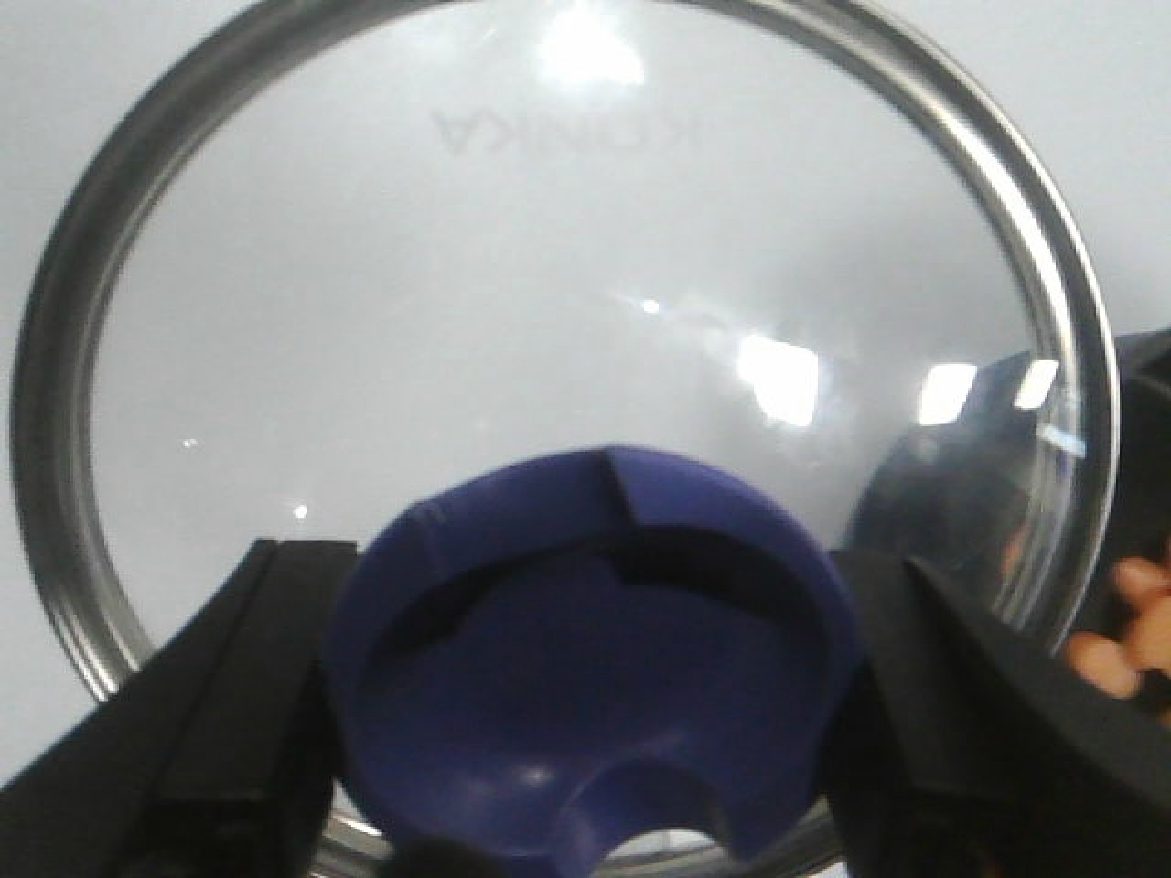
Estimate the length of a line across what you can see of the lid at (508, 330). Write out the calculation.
Actual span ≈ 20.1 cm
Opposite edges: (21, 356), (1097, 300)
Apparent span = √((1097 − 21)² + (356 − 300)²) = 1077 px
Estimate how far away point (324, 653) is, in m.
0.09
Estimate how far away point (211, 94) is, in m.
0.16
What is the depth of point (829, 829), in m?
0.19
